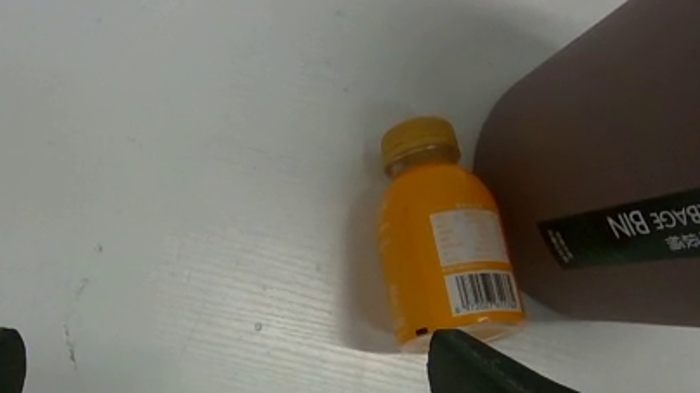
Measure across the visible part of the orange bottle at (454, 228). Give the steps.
True span ≈ 5.8 cm
Endpoints: (379, 243), (500, 219)
Apparent span = √((500 − 379)² + (243 − 219)²) = 123 px
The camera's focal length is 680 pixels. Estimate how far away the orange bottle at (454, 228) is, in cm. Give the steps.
Distance from the camera = focal length × true span / apparent span = 680 × 5.8 / 123 = 32.1 cm
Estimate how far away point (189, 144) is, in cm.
35.9
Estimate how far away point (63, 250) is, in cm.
34.1
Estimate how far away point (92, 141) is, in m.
0.35
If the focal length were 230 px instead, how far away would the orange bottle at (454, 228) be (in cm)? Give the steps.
Distance from the camera = focal length × true span / apparent span = 230 × 5.8 / 123 = 10.8 cm
